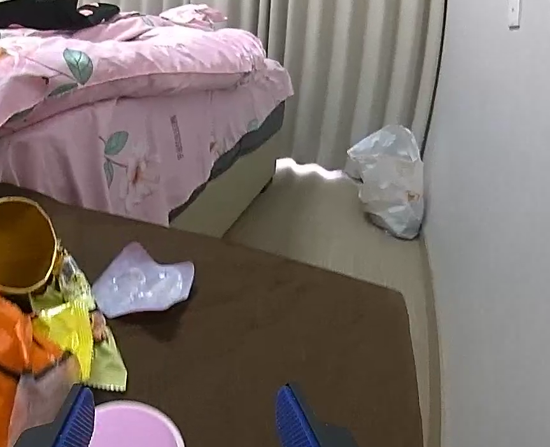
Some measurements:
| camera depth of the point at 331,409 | 0.246 meters |
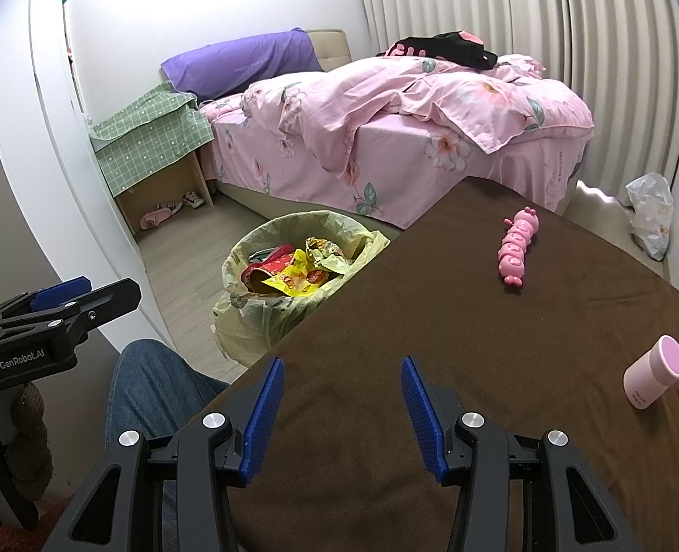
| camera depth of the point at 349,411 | 0.222 meters |
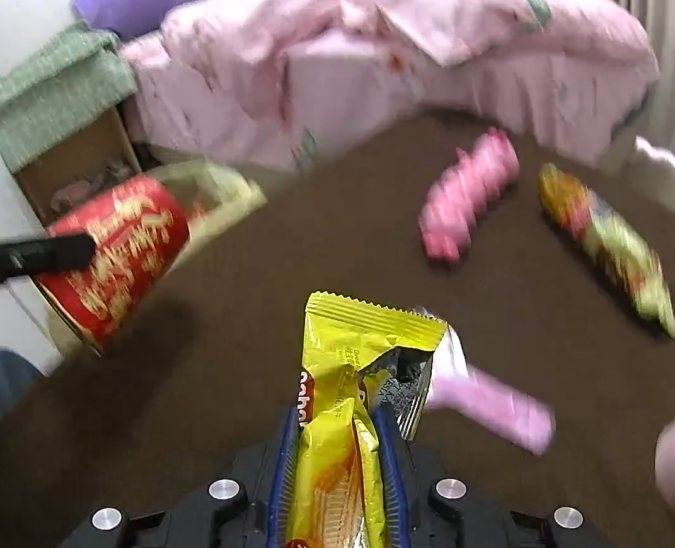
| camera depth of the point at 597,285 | 0.224 meters |
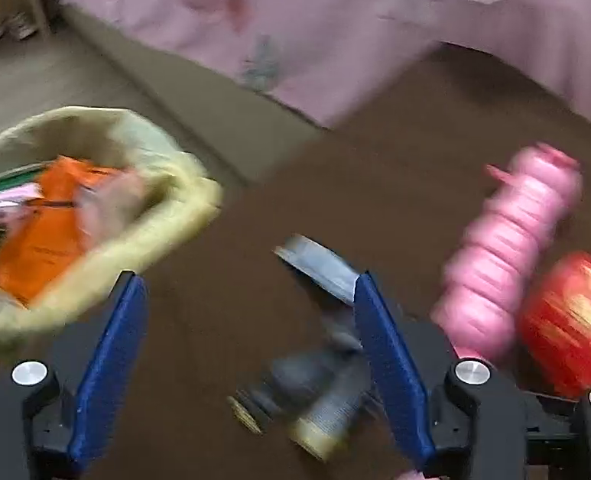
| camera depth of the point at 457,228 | 0.256 meters |
